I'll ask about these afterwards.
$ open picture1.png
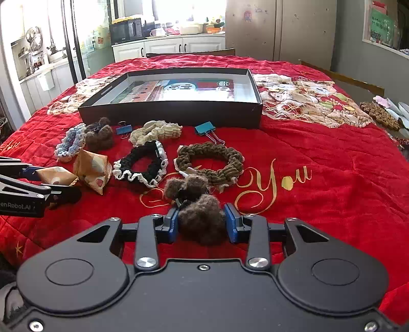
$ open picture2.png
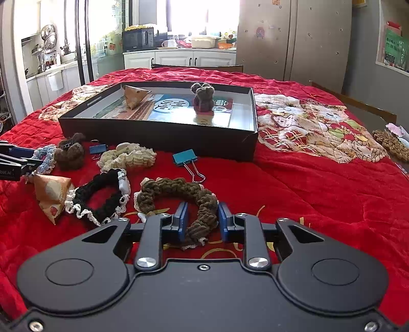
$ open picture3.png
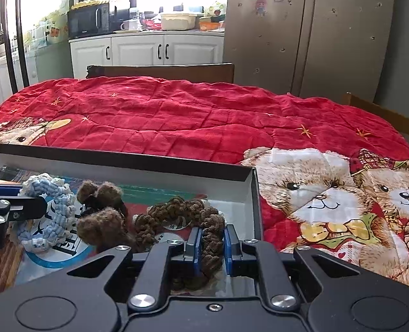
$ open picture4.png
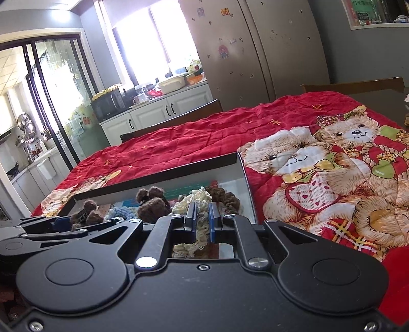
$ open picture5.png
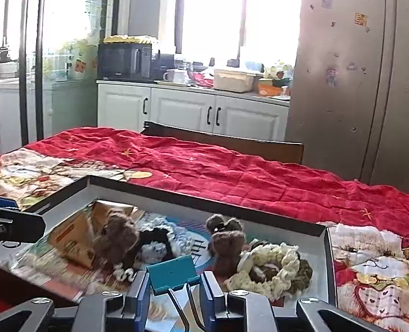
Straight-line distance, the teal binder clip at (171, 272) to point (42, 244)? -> Best guess: 23.3 centimetres.
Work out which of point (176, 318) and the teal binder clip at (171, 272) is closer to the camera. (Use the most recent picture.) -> The teal binder clip at (171, 272) sits closer.
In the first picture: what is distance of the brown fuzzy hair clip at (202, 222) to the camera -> That's 11.8 centimetres.
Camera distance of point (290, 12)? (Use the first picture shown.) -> Depth: 101.6 centimetres.
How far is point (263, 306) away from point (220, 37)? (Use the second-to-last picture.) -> approx 138.6 centimetres
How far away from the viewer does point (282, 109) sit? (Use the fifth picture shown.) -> It's 180.8 centimetres away.
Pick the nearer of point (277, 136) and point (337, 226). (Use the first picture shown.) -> Point (337, 226) is nearer the lens.
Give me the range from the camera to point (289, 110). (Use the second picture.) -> About 38.7 centimetres.
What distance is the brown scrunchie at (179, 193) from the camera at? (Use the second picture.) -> The depth is 17.4 centimetres.
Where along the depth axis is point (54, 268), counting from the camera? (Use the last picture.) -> Around 27.8 centimetres.
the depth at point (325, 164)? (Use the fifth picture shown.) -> It's about 142.8 centimetres away.
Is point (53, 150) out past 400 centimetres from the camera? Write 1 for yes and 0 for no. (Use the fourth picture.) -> 0
